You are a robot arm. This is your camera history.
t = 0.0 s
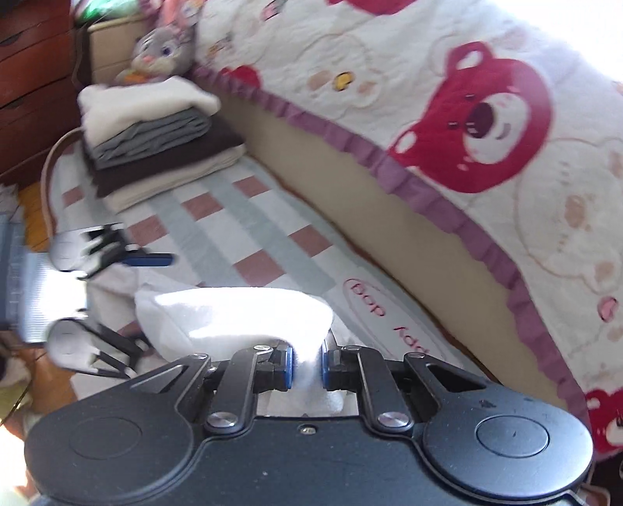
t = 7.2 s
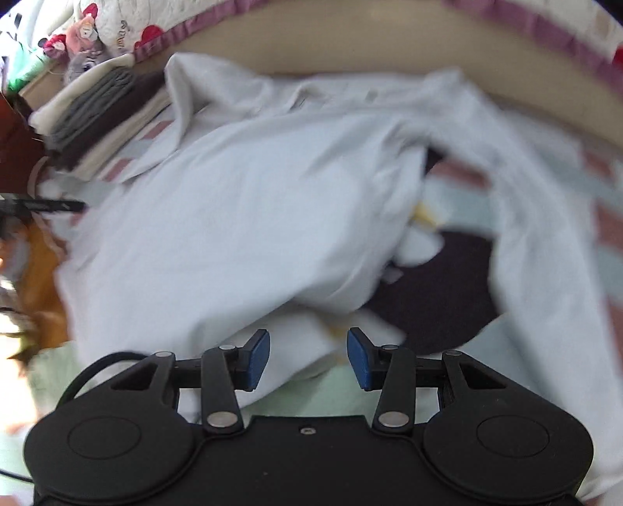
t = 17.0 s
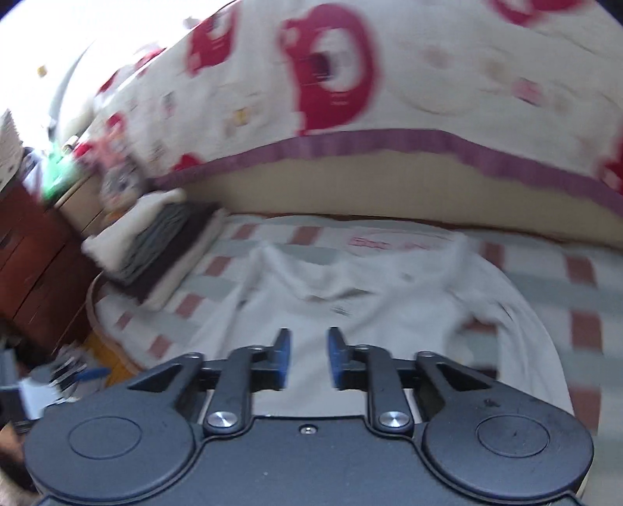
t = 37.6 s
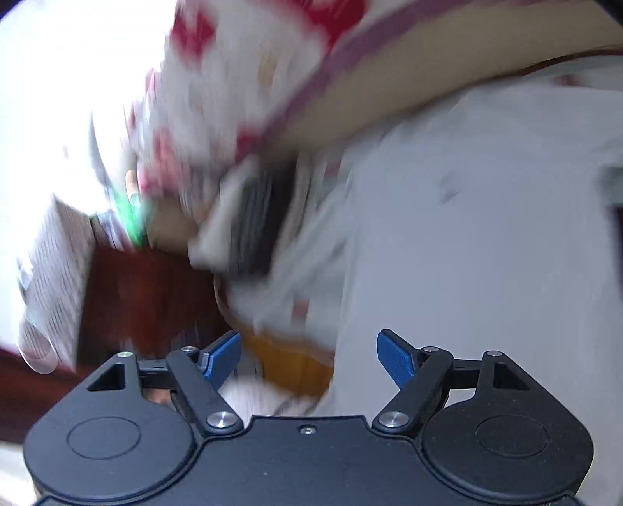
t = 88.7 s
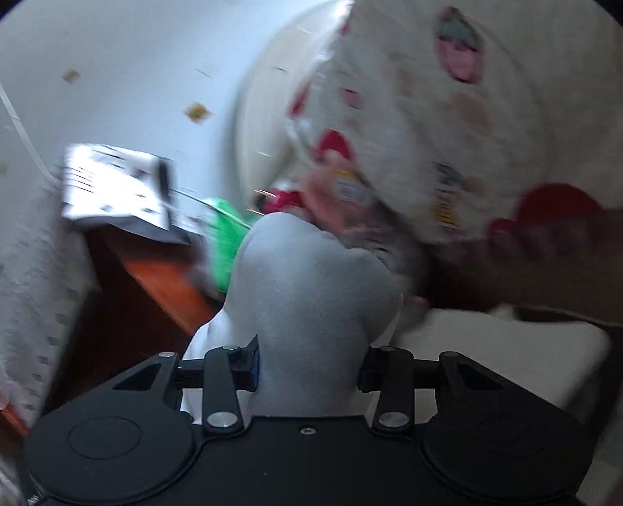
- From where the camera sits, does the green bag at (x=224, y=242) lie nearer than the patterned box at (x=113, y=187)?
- No.
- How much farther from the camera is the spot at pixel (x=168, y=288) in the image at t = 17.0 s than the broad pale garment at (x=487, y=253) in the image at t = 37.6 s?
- 361 mm.
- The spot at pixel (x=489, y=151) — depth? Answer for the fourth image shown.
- Approximately 358 mm.
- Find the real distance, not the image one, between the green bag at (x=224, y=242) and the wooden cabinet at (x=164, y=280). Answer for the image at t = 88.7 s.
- Approximately 202 mm.
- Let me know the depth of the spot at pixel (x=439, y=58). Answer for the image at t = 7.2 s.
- Approximately 329 mm.
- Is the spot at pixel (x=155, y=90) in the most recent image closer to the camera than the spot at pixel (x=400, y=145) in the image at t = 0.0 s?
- No.
